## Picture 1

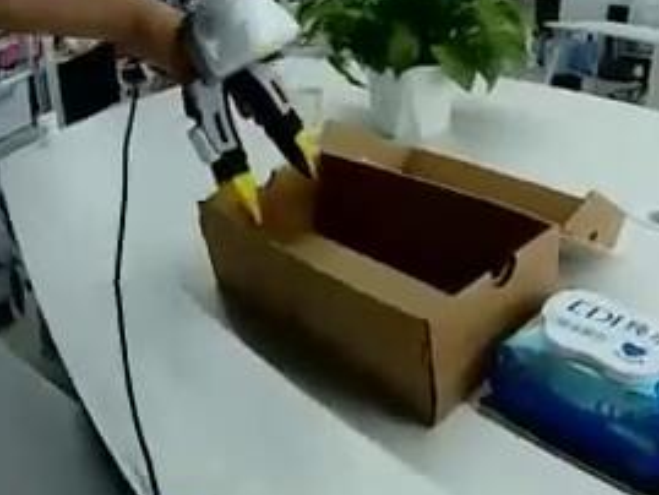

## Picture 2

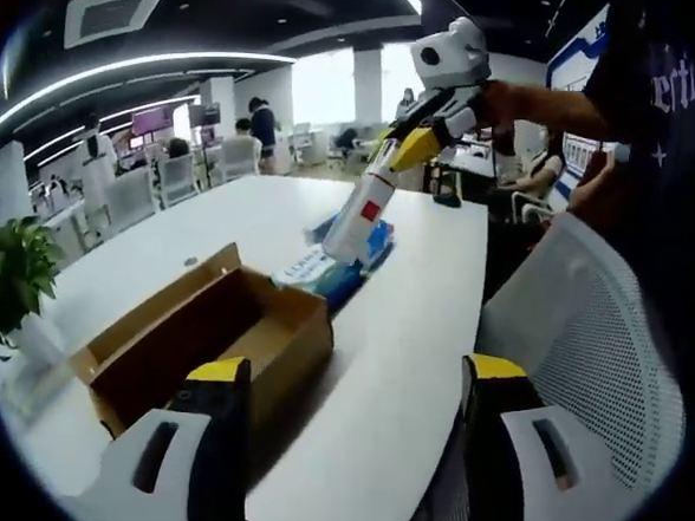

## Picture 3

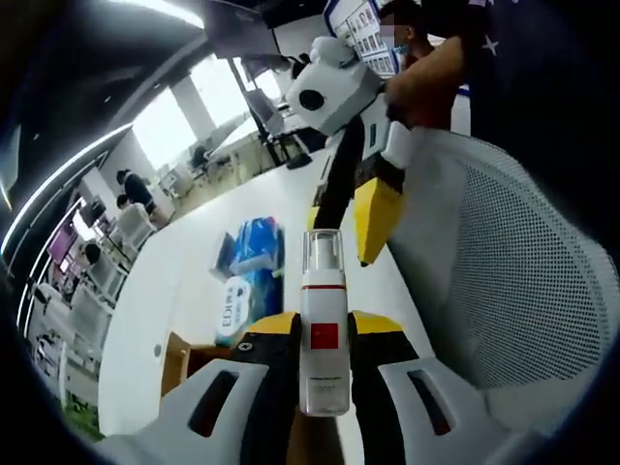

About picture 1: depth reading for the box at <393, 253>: 19.9 inches
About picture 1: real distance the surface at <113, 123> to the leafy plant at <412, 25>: 38.7 inches
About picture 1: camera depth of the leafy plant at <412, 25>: 28.5 inches
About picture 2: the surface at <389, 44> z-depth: 145.1 inches
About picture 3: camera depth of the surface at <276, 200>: 24.4 inches
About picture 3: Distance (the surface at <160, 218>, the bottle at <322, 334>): 160.0 inches
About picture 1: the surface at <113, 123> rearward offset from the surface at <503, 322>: 40.6 inches
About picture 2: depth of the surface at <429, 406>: 9.5 inches
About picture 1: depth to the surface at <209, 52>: 14.6 inches
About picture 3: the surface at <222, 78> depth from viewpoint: 138.5 inches
